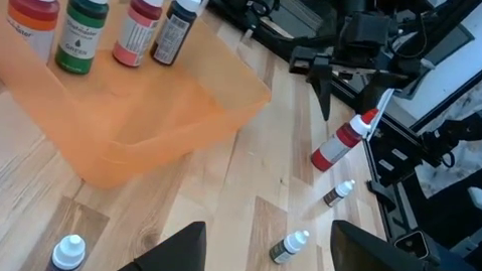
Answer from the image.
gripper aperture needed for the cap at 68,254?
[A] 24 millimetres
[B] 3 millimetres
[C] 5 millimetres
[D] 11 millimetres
[A]
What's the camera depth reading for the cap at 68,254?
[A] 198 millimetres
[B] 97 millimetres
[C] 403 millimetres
[A]
